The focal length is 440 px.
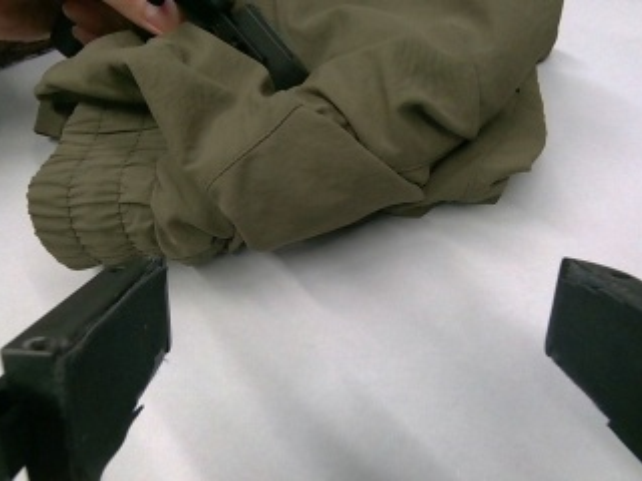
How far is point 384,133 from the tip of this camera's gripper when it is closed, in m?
0.061

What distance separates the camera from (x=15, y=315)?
18.3 cm

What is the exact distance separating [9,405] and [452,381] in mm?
132

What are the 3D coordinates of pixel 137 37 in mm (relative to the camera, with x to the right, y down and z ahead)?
(-81, -90, 191)

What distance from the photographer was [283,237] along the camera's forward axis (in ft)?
0.525

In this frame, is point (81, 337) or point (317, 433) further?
point (317, 433)

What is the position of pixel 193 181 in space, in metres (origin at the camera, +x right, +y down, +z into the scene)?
(-0.043, -0.020, 0.145)

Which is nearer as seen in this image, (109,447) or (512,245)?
(109,447)

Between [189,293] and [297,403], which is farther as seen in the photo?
[189,293]

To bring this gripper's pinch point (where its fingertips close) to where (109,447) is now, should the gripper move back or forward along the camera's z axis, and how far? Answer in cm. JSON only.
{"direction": "back", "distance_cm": 4.5}

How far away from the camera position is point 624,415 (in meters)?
0.072

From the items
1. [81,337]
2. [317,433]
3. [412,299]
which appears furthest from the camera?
[412,299]

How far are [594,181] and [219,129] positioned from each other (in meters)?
0.175

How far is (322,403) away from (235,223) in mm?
69

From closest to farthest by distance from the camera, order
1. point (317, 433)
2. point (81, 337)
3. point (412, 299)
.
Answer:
point (81, 337), point (317, 433), point (412, 299)

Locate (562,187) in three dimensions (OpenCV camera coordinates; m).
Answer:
(0.114, -0.025, 0.207)

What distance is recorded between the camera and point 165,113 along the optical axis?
145mm

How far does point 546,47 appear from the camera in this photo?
18.2 centimetres

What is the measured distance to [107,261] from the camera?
168 mm

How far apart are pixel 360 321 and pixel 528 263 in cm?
7.5

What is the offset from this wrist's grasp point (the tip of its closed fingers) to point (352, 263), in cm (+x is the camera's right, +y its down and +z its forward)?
(0.6, 0.3, 7.5)

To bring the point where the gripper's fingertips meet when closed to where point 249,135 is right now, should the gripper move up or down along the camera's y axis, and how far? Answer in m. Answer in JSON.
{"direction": "up", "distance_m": 0.041}

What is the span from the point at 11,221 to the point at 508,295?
239mm

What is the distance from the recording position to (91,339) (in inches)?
2.49

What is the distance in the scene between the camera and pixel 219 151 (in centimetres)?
14.2

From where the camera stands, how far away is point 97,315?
66 mm

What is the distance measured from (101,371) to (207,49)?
135 millimetres
